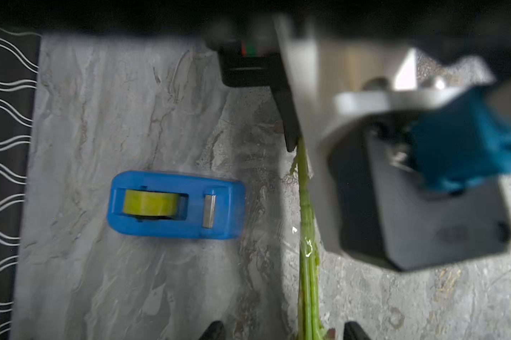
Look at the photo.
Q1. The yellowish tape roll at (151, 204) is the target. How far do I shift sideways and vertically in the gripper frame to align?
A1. Left by 10.8 cm, then down by 2.0 cm

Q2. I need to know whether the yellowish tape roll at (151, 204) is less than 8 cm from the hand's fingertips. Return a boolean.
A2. False

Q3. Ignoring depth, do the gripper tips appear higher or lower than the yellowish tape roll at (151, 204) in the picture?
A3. Lower

